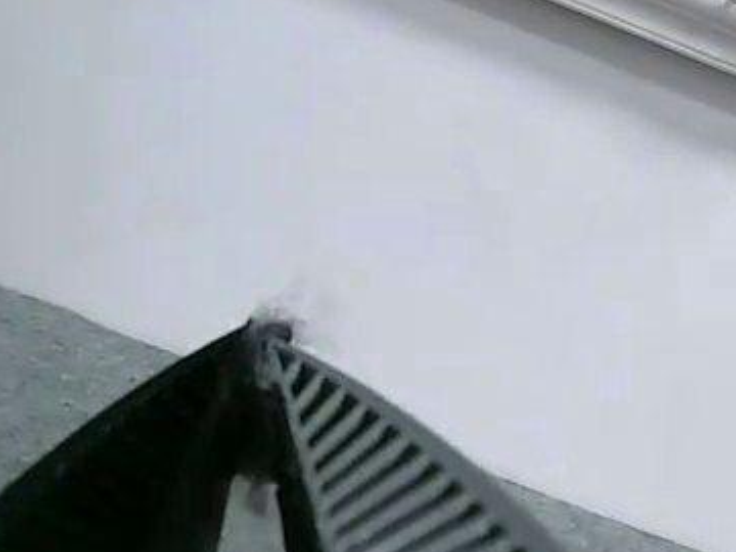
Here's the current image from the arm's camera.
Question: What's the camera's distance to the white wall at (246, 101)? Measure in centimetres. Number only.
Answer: 45.5

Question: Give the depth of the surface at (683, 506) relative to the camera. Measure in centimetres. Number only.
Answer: 53.7

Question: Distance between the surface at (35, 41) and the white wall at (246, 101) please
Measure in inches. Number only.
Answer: 4.3

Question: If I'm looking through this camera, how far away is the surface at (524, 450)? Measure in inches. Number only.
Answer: 20.6

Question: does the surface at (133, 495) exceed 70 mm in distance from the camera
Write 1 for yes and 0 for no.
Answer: 1

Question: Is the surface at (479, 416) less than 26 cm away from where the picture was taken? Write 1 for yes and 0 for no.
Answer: 0

